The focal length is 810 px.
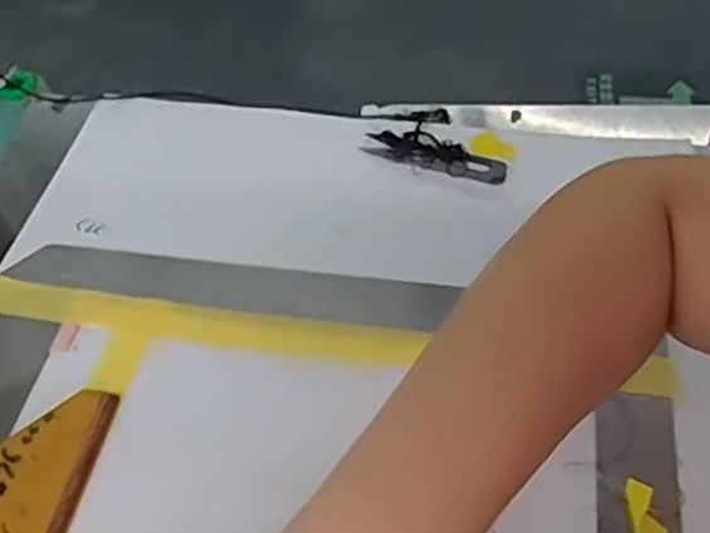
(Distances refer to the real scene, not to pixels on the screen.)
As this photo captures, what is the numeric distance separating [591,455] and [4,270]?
37.0 cm

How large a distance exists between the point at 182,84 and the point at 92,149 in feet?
6.19

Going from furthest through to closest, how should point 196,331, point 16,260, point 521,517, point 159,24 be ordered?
point 159,24
point 16,260
point 196,331
point 521,517

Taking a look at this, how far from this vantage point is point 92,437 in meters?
0.44

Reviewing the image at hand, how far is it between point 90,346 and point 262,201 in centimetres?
15.4

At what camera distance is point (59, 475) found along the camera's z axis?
1.394ft

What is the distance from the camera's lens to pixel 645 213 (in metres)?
0.32

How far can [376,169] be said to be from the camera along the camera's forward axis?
1.831 feet

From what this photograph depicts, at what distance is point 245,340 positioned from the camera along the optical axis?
18.39 inches

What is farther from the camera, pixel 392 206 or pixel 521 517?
pixel 392 206

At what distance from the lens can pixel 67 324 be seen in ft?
1.61

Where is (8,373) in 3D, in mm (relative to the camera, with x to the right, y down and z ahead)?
(-216, 66, 515)

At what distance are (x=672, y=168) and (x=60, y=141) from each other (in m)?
0.43

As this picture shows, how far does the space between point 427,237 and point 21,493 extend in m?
0.29

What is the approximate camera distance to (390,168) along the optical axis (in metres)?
0.56

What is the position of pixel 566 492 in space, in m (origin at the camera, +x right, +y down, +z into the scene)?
(0.106, 0.113, 0.408)

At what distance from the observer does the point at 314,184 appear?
0.56 metres

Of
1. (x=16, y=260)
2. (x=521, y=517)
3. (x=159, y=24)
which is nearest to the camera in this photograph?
(x=521, y=517)

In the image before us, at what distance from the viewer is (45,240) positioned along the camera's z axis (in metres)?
0.54

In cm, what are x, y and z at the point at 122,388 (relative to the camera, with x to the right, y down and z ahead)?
(-13.0, 6.8, 45.9)

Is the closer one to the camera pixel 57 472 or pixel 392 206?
pixel 57 472

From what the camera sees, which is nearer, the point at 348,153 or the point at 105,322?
the point at 105,322

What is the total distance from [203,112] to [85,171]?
90 millimetres
